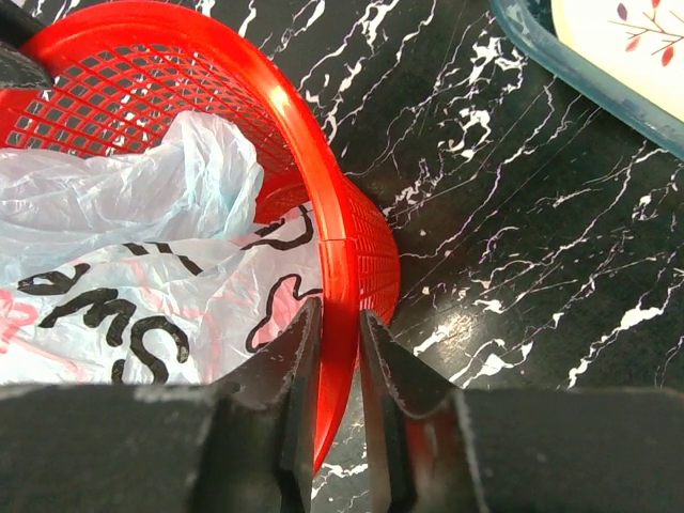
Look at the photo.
Along the gripper's pointing direction, how far is the fingertip plane from the plate at column 633, row 37? No need to be exact. Use a full sentence. -> The approach-axis offset between the TCP and the plate at column 633, row 37 is 217 mm.
What lateral correction lines the TCP up with the plate at column 633, row 37? No need to be exact. Use a full sentence. -> The side-to-side move that centers the gripper on the plate at column 633, row 37 is 199 mm to the right.
